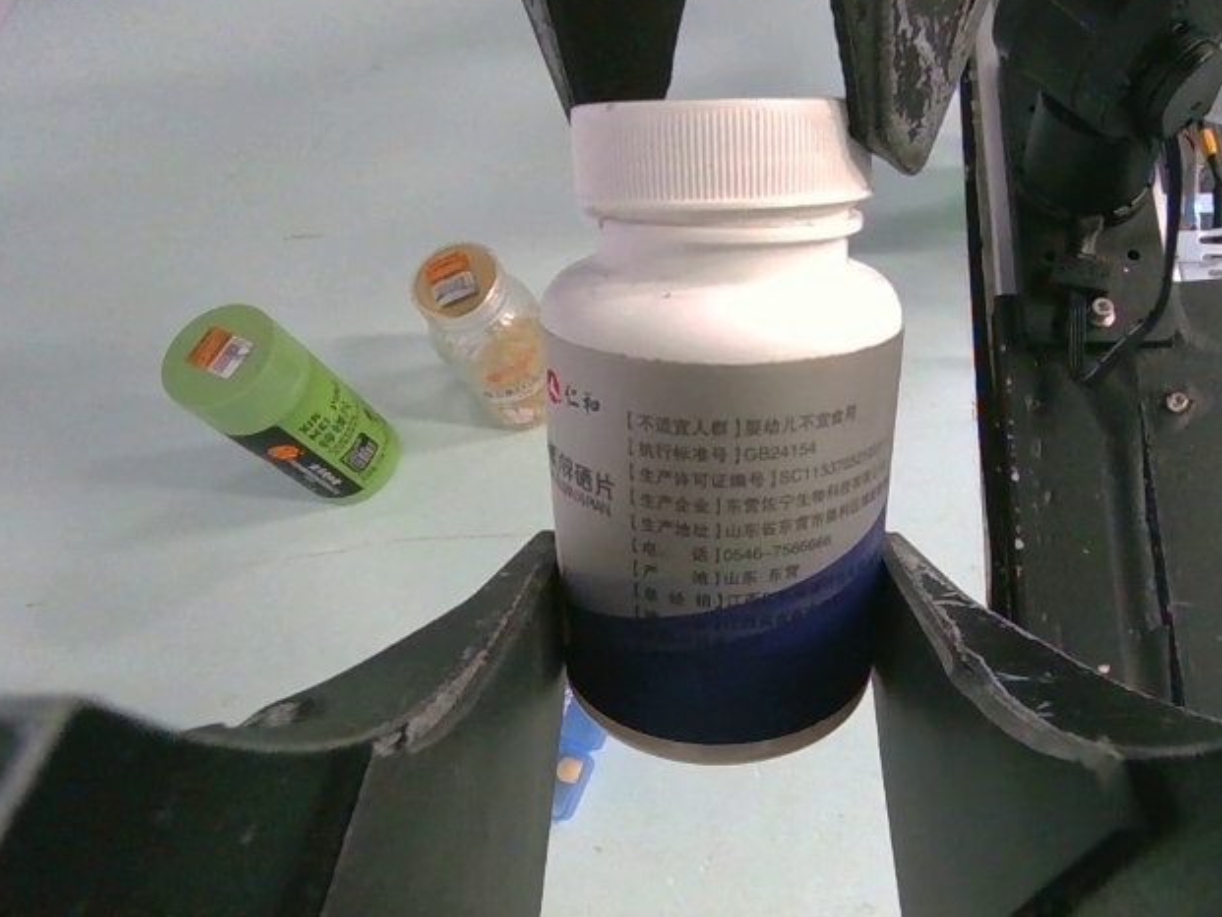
required jaw opening for the lime-green tube ... 49 millimeters
the white plastic pill bottle longest dimension ... 86 millimeters
the white plastic pill bottle grip opening ... 46 millimeters
